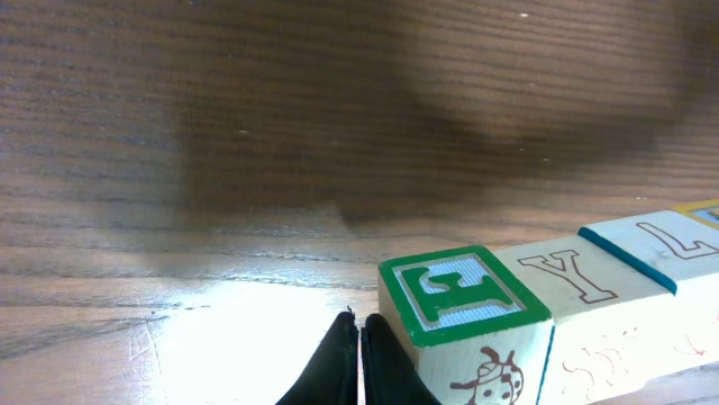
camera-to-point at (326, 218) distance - 13 centimeters
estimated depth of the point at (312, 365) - 7 centimeters
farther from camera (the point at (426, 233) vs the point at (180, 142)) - The point at (426, 233)
